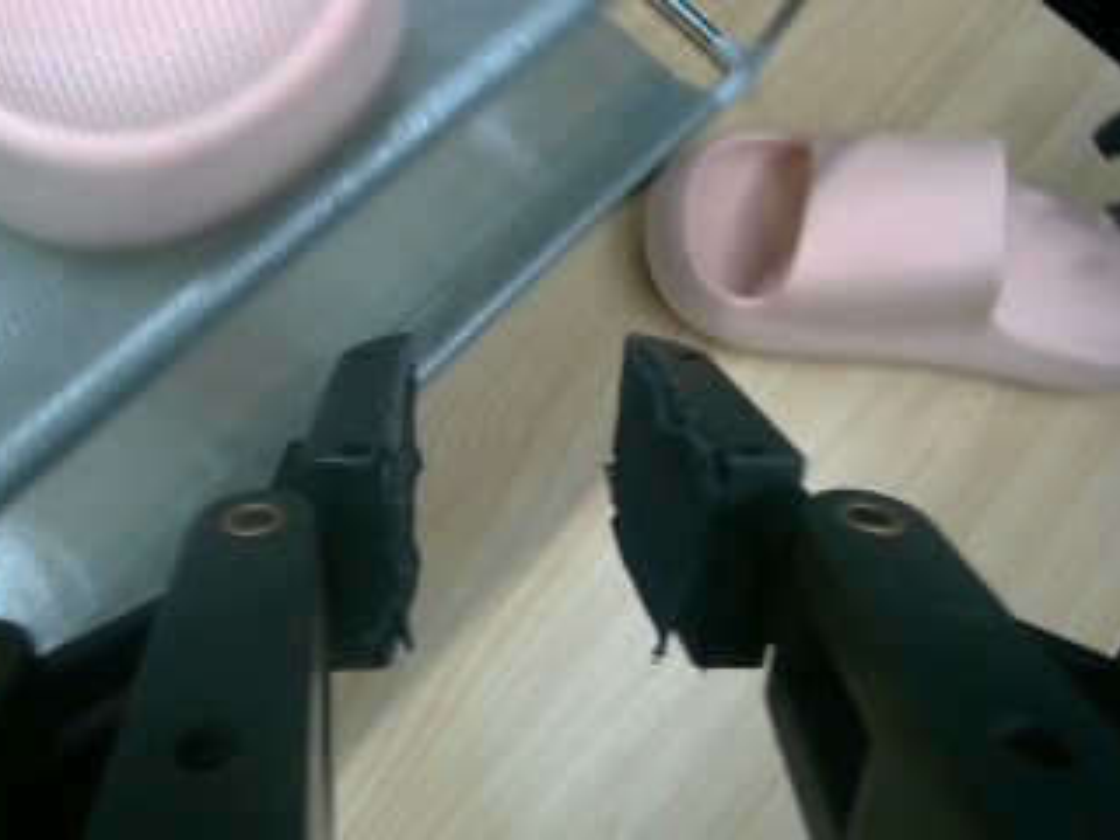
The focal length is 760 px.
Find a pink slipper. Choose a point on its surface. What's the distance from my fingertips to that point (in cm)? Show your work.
Where the fingertips would meet: at (502, 387), depth: about 10.8 cm
Pink slipper: at (841, 246), depth: about 30.5 cm
Forward = object depth - fingertip depth = 30.5 - 10.8 = 19.7 cm
Right of the fingertips: about 14.6 cm
Down from the fingertips: about -6.6 cm
Straight-line distance = sqrt(forward^2 + right^2 + down^2) = sqrt(19.7^2 + 14.6^2 + (-6.6)^2) = 25.4 cm
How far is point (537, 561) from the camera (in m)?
0.322
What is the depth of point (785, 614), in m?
0.079
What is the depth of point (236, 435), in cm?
31.7
